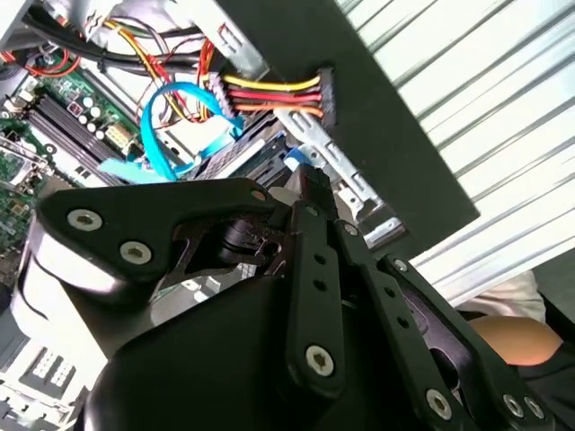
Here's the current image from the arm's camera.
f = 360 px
pixel (x=558, y=72) distance from viewpoint - 0.316 metres.
pixel (x=96, y=149) distance from viewpoint - 0.329 metres.
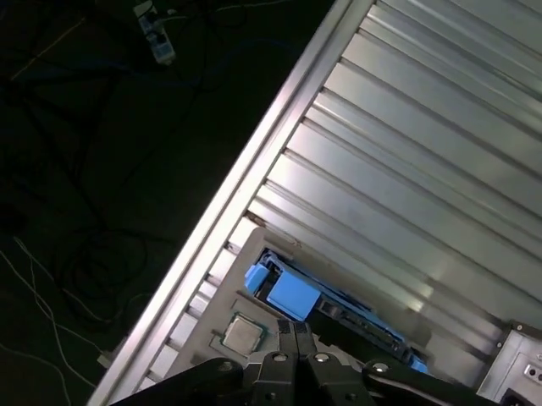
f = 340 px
the processor chip at (x=241, y=336) distance from viewpoint - 0.333 metres.
the disk at (x=288, y=293) distance from viewpoint - 0.199 metres.
